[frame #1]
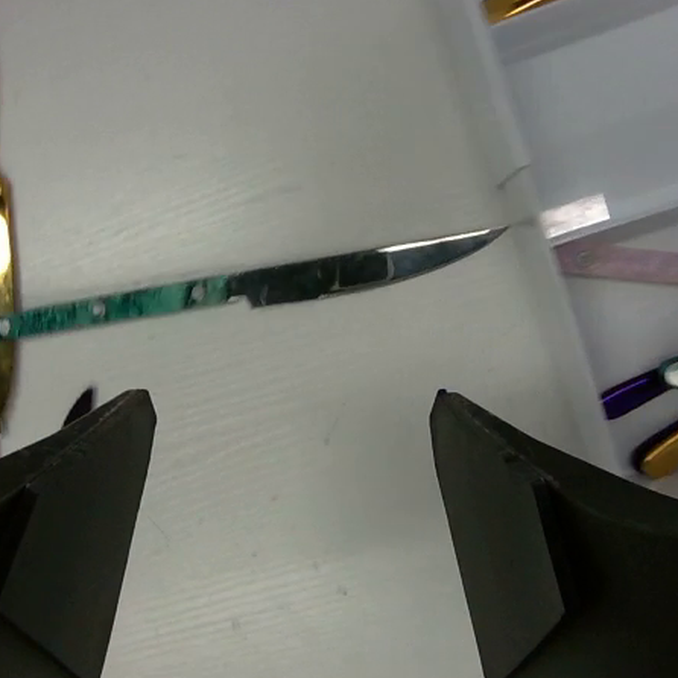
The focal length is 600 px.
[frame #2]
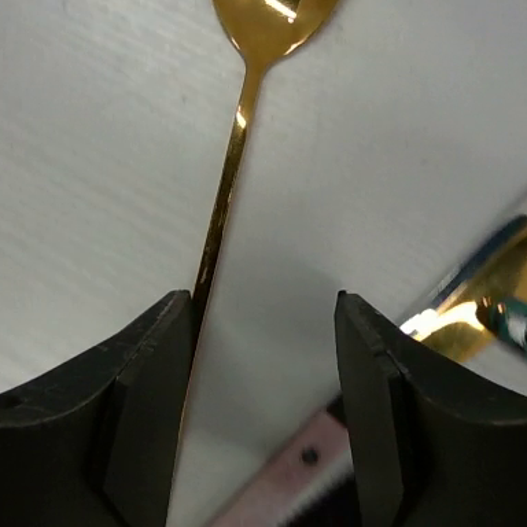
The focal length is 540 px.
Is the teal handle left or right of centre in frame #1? left
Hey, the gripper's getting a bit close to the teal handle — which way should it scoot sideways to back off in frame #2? left
